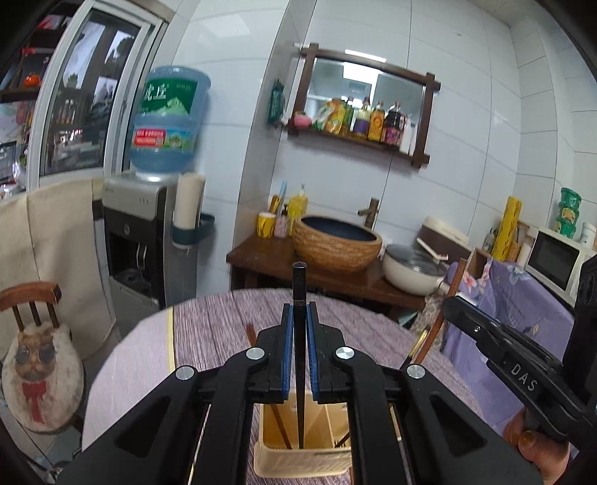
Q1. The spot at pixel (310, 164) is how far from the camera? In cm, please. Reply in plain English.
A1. The spot at pixel (310, 164) appears at a camera distance of 111.2 cm.

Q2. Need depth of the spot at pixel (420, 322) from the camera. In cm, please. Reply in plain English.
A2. In camera coordinates, the spot at pixel (420, 322) has a depth of 78.0 cm.

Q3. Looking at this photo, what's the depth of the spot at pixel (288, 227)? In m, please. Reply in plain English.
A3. The camera sees the spot at pixel (288, 227) at a depth of 1.096 m.

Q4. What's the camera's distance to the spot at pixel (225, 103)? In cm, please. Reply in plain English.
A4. From where the picture was taken, the spot at pixel (225, 103) is about 70.3 cm away.

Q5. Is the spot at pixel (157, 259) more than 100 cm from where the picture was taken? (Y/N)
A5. N

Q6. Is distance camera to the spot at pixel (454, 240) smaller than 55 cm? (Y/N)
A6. N

